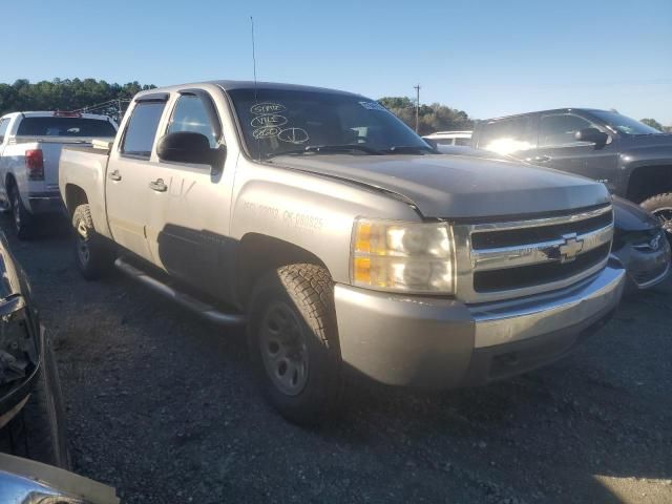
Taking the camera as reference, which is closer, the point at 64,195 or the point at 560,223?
the point at 560,223

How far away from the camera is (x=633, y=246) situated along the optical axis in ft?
15.3

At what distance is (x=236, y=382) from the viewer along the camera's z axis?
3.38 meters

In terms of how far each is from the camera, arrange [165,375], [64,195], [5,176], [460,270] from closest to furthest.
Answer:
[460,270]
[165,375]
[64,195]
[5,176]

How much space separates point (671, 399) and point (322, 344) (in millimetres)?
2247

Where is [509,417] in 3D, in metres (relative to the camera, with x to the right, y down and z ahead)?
(0.98, 0.93, 3.02)

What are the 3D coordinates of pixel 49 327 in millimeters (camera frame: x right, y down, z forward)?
(-2299, 603, 4289)

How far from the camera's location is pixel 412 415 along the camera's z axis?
3021 millimetres

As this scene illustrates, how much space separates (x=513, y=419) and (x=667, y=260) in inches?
112

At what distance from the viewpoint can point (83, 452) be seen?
261cm

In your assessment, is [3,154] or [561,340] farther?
[3,154]

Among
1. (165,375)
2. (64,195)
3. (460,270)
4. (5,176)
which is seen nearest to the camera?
(460,270)

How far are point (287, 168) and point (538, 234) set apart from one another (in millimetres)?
1343

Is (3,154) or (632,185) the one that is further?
(3,154)

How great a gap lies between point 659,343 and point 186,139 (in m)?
3.70

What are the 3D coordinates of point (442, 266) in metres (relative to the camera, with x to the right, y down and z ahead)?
(0.46, 0.06, 2.28)

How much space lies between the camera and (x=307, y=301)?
2.59 m

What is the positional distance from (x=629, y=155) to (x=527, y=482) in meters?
5.29

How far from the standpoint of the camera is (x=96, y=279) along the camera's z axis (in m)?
5.49

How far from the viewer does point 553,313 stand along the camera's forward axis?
8.21 feet

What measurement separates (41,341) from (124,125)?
10.8ft

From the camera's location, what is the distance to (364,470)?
2.53 m

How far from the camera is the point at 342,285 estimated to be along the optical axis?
242cm
